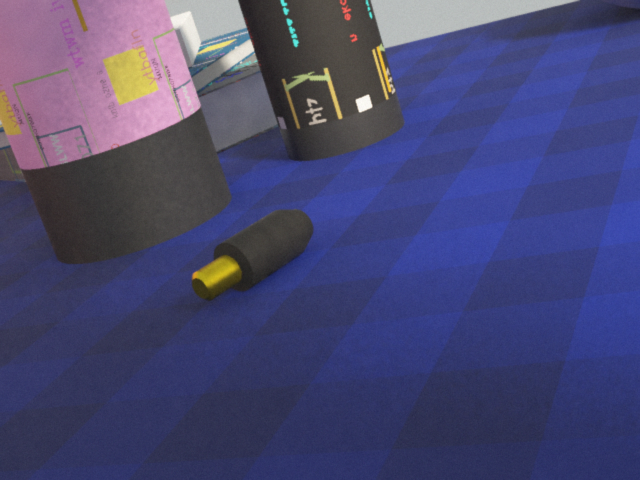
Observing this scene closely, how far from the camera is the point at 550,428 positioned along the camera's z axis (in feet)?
0.592

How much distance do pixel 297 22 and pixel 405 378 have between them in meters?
0.231

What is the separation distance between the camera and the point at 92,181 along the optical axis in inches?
14.64

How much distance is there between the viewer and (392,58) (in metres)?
0.634

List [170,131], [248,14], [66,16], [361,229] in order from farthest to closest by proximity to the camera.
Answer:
[248,14]
[170,131]
[66,16]
[361,229]

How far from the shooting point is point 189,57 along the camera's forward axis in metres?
0.538

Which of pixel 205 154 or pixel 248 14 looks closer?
pixel 205 154

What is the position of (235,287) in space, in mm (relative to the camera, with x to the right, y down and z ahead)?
(-25, 14, 302)

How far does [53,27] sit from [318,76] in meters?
0.114

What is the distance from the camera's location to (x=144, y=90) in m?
0.371

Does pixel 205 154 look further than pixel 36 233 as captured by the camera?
No

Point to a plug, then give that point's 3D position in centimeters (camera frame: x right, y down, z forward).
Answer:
(254, 253), at (-1.9, 0.4, 29.5)

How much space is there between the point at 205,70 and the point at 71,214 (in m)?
0.174

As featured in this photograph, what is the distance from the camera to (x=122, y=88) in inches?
14.41

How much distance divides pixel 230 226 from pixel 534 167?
11.5 centimetres

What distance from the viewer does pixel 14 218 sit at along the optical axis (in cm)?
51.4

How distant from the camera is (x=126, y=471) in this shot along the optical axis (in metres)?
0.214

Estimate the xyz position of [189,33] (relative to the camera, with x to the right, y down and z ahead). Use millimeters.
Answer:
(-77, -121, 590)
